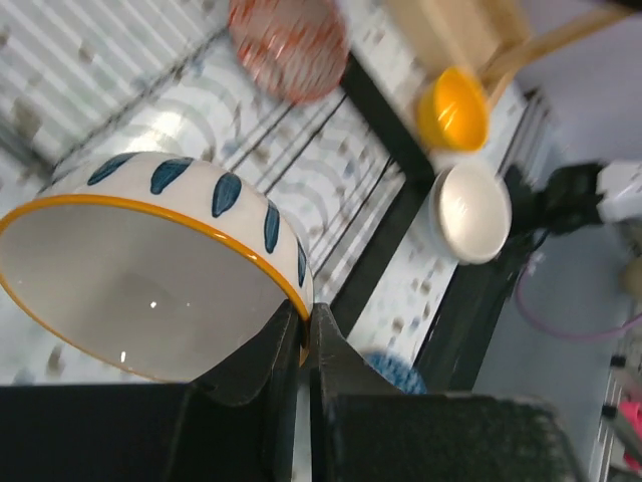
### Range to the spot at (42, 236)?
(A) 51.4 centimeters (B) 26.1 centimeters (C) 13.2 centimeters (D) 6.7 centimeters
(C) 13.2 centimeters

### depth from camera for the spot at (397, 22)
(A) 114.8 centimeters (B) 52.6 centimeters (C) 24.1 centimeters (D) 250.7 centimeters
(B) 52.6 centimeters

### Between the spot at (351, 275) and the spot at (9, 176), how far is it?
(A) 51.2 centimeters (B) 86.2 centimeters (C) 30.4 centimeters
(C) 30.4 centimeters

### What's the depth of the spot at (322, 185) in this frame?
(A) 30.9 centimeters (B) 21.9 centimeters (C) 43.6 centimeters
(C) 43.6 centimeters

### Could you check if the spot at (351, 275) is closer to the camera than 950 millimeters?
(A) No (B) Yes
(B) Yes

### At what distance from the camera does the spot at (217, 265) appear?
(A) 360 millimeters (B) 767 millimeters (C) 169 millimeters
(C) 169 millimeters

